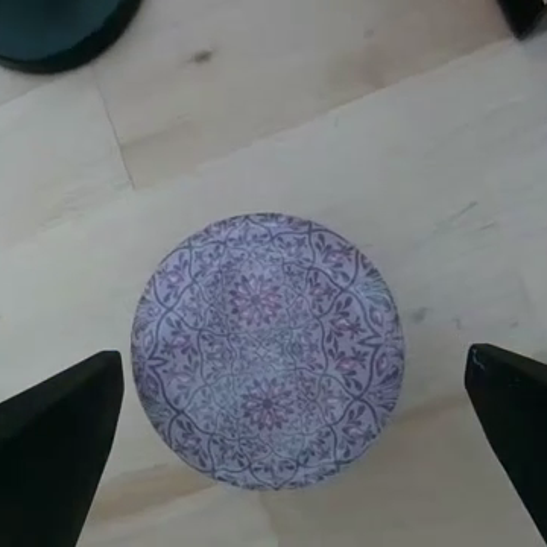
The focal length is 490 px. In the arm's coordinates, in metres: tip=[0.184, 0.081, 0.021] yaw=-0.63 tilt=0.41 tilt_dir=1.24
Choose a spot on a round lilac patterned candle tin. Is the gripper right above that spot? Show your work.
Round lilac patterned candle tin: pixel (269, 336)
Spot straight below the gripper: (291, 364)
Error right in the picture ≈ -0.005 m
Error up in the picture ≈ 0.006 m
Picture right, in the arm's axes = (cos(yaw), sin(yaw)) = (cos(-0.63), sin(-0.63)) = (0.808, -0.589)
Picture up, in the arm's axes = (-sin(yaw), cos(yaw)) = (0.589, 0.808)
Move = error right × picture right + error up × picture up = -0.005 × (0.808, -0.589) + 0.006 × (0.589, 0.808) = (-0.001, 0.008) m
Goal = tip + move = (0.184, 0.081) + (-0.001, 0.008) = (0.183, 0.089) m
Distance to move = √((-0.001)² + 0.008²) = 0.008 m
Lined up (within 0.02 m)? 0.008 < 0.02, so yes
